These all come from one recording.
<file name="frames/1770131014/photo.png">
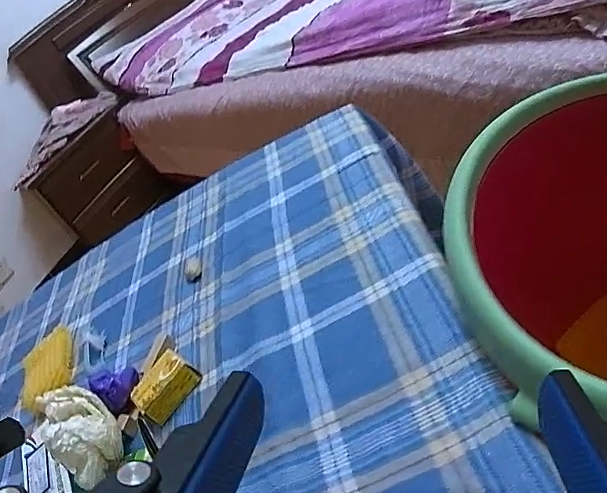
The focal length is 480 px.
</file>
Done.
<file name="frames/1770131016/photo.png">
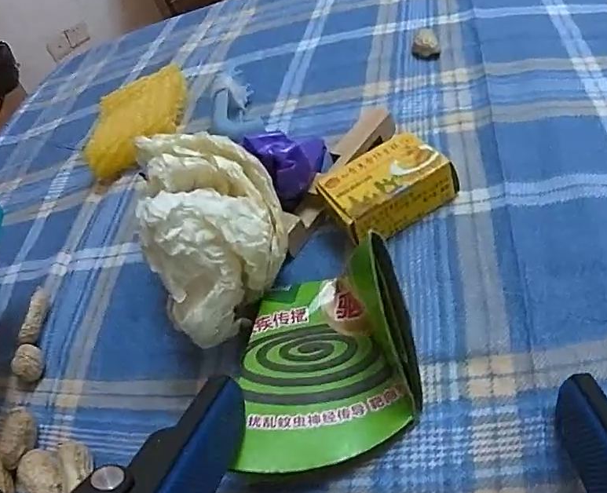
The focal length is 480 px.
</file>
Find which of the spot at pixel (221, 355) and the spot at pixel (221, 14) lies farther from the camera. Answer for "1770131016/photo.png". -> The spot at pixel (221, 14)
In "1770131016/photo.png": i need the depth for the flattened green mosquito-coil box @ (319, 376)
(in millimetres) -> 131 millimetres
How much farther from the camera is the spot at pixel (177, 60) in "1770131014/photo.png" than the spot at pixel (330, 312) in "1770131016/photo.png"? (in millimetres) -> 1499 millimetres
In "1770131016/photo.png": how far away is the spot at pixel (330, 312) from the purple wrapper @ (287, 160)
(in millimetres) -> 56 millimetres
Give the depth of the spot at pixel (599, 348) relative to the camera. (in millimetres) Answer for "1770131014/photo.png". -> 335 millimetres
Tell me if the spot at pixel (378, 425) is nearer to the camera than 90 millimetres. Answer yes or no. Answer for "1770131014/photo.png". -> No
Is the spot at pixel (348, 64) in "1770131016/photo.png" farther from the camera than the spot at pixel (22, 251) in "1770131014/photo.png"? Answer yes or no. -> No
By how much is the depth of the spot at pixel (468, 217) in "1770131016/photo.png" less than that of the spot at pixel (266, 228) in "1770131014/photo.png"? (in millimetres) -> 215 millimetres
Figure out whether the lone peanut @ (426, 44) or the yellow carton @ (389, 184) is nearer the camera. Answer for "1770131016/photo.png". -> The yellow carton
